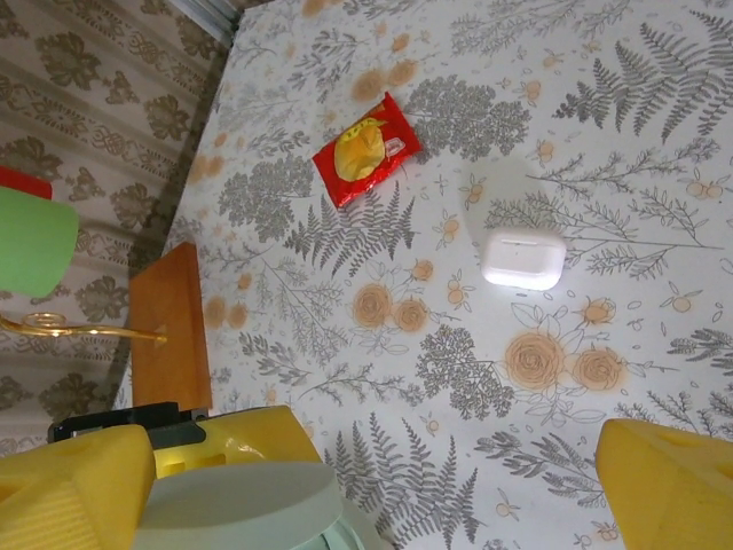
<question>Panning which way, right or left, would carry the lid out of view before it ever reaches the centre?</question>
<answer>Right.</answer>
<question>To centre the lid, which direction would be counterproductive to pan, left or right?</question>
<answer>Right.</answer>
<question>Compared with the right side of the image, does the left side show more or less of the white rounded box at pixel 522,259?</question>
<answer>Less.</answer>
